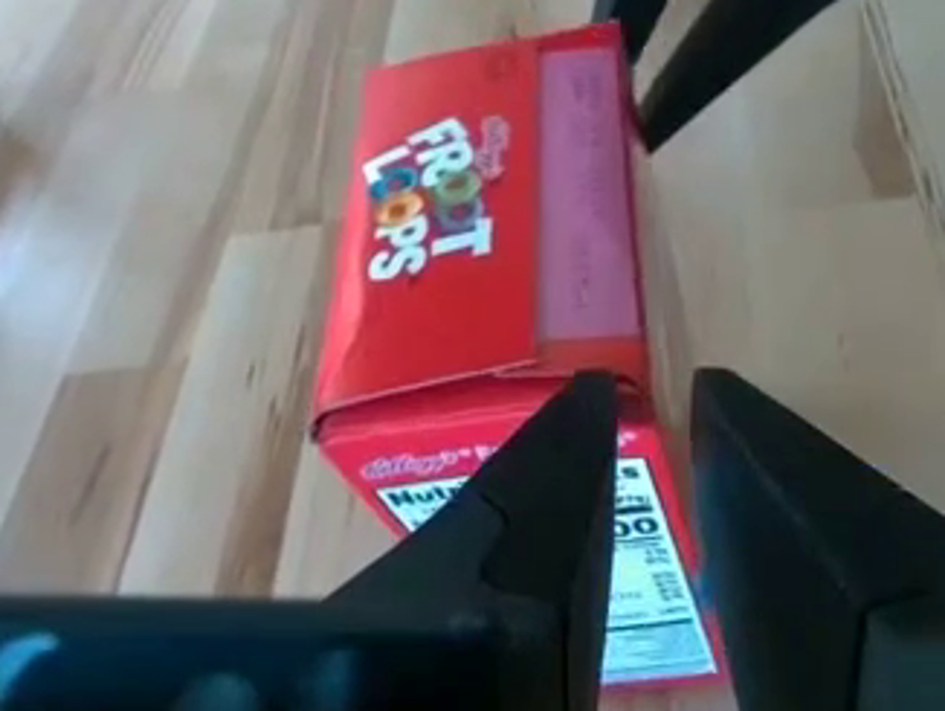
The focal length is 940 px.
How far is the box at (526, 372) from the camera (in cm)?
11.8
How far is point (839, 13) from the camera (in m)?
0.322
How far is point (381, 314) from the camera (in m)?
0.122
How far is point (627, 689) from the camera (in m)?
0.198
